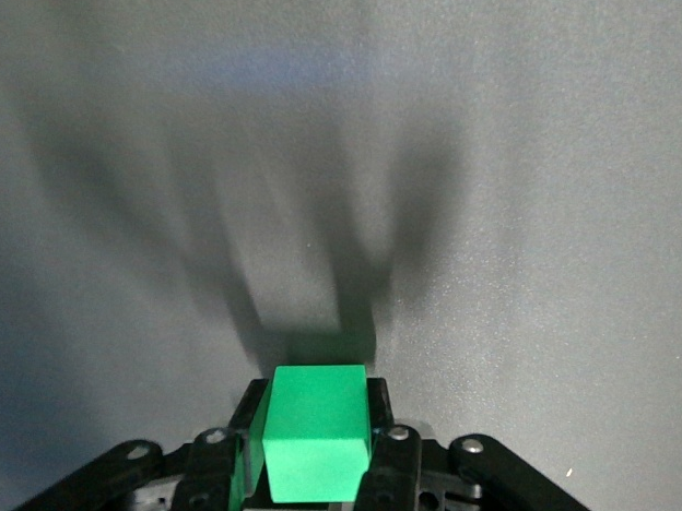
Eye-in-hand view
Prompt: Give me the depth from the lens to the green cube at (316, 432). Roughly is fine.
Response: 133 millimetres

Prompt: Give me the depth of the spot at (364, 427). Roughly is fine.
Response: 134 millimetres

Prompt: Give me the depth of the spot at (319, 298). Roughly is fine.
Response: 156 millimetres

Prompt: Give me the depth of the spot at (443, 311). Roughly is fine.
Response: 154 millimetres

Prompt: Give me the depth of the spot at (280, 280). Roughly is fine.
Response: 155 millimetres

